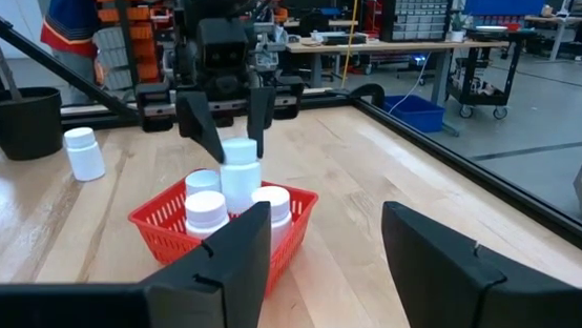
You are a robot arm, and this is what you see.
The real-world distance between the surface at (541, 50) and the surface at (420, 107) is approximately 4.10 m.
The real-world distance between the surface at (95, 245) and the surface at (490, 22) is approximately 3.30 m.
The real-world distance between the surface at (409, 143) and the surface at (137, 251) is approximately 0.46 m.
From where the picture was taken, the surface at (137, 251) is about 0.35 m away.
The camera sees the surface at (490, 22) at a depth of 2.76 m.
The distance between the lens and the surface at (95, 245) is 0.36 m.
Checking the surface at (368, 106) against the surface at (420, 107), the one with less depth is the surface at (368, 106).
